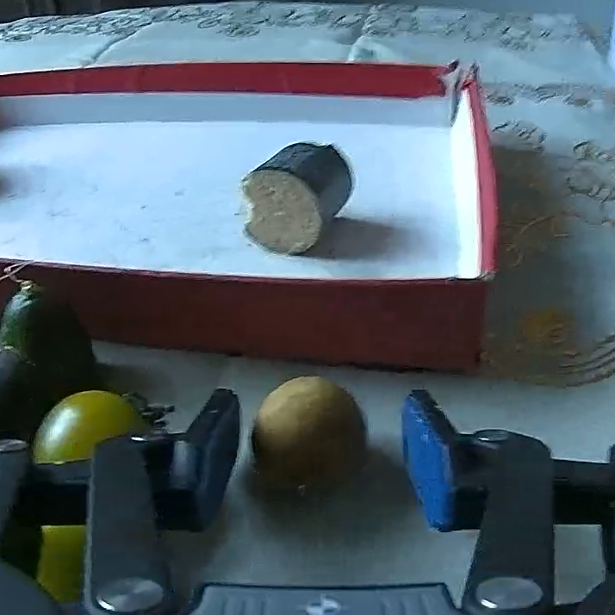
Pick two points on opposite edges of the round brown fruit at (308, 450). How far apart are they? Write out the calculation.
Physical span ≈ 2.9 cm
Endpoints: (307, 376), (309, 492)
Span in the image = √((309 − 307)² + (492 − 376)²) = 116 px
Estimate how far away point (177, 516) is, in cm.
9.1
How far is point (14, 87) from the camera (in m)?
0.359
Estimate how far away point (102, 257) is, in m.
0.246
